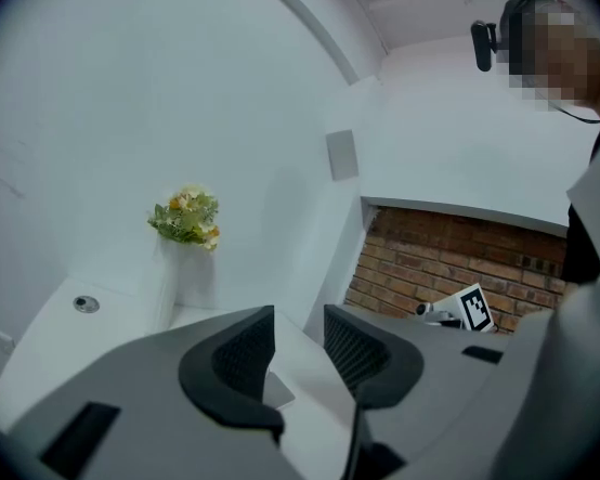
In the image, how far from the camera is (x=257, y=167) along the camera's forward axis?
1.715ft

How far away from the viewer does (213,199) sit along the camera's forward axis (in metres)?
0.348

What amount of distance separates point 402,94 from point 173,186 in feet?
4.218

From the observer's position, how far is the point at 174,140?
0.332m

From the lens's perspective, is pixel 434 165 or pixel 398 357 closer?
pixel 398 357

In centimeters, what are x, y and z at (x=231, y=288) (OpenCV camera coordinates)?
(-24.5, 17.7, 55.1)

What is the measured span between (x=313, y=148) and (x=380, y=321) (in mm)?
752

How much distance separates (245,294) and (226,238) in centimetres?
22.9

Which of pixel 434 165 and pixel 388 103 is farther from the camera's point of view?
pixel 388 103

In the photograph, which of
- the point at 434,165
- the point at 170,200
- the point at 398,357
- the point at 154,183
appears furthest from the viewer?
the point at 434,165

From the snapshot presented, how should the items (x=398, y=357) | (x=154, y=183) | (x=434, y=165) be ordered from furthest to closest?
(x=434, y=165)
(x=154, y=183)
(x=398, y=357)

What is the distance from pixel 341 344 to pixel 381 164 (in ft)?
2.730

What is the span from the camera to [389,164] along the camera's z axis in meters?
0.667

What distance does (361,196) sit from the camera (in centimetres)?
73.0

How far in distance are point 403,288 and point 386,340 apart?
28.03 inches

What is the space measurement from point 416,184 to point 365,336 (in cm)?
72.2

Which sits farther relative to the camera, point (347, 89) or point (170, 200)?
point (347, 89)

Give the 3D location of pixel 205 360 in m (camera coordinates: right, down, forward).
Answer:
(-0.032, 0.042, 0.045)

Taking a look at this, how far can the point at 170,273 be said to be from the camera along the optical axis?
0.955 feet

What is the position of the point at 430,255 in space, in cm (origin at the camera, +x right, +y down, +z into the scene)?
(54.7, 7.0, 58.2)

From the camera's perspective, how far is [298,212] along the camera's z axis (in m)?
0.692

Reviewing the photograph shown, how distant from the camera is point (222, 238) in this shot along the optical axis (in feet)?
1.634

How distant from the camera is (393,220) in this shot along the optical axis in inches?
28.81
